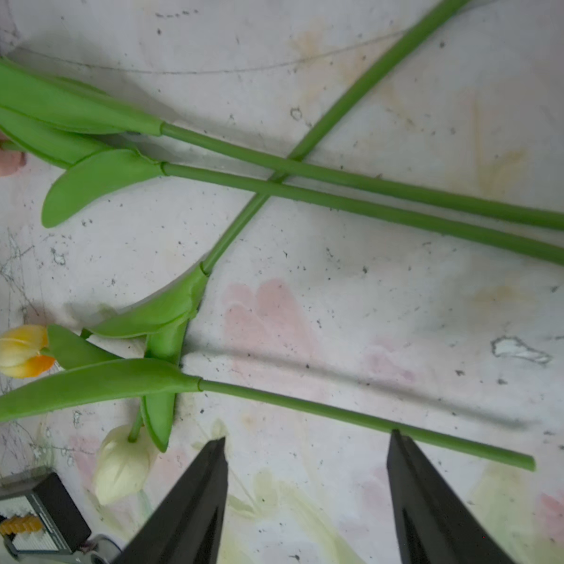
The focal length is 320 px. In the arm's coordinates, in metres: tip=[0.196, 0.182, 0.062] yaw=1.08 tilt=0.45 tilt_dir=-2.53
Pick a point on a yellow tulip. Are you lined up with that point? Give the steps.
Yellow tulip: pixel (13, 351)
Going straight down, the gripper lands at: (353, 367)
Error right in the picture ≈ -0.211 m
Error up in the picture ≈ -0.023 m (as if seen from straight overhead; perspective puts the point's pixel above the landing spot)
Picture right, in the arm's axes = (cos(yaw), sin(yaw)) = (cos(1.08), sin(1.08)) = (0.471, 0.882)
Picture up, in the arm's axes = (-sin(yaw), cos(yaw)) = (-0.882, 0.471)
Move = error right * picture right + error up * picture up = -0.211 * (0.471, 0.882) + (-0.023) * (-0.882, 0.471) = (-0.079, -0.197) m
Target = tip + move = (0.196, 0.182) + (-0.079, -0.197) = (0.117, -0.015) m
Distance to move = sqrt((-0.079)^2 + (-0.197)^2) = 0.212 m
Lined up (within 0.02 m)? 0.212 >= 0.02, so no
